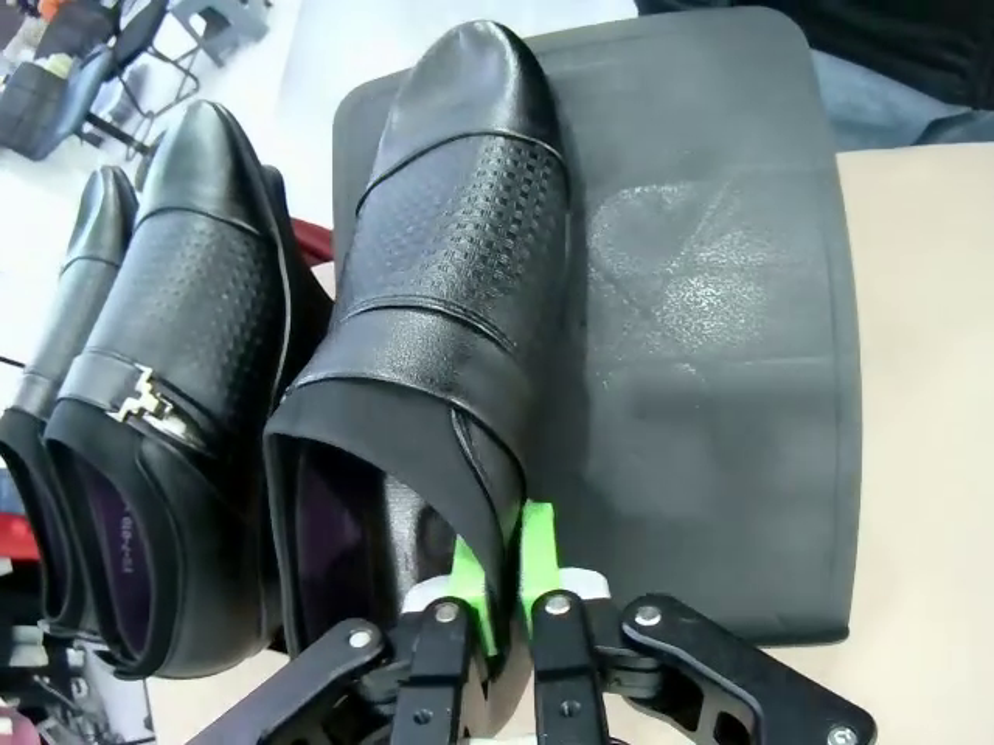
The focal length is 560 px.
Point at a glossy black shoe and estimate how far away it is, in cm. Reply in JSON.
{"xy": [395, 438], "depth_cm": 11.8}
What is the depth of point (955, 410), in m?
0.216
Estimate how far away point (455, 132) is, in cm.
16.7
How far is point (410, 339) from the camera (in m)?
0.129
